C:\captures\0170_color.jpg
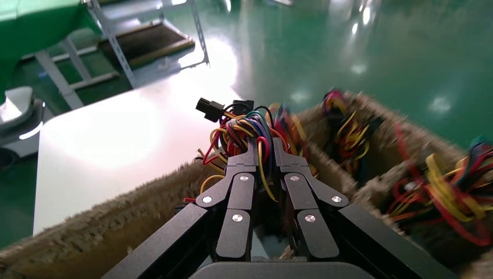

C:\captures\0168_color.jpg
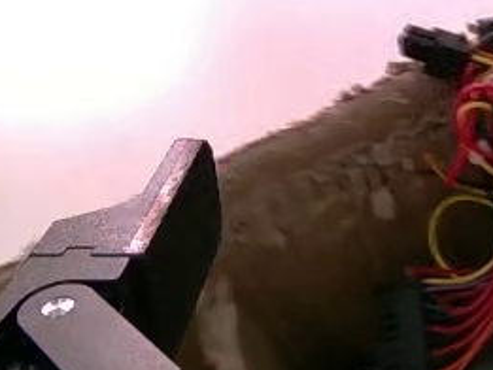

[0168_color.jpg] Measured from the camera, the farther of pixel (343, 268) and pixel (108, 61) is pixel (108, 61).
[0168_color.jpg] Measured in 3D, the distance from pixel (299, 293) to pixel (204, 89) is 0.42 m.
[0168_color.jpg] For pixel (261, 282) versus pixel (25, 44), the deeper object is pixel (25, 44).
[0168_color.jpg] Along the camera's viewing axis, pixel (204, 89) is 0.69 m out.
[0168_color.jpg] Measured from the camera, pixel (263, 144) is 0.27 m away.
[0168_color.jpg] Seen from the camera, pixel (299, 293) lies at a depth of 0.30 m.
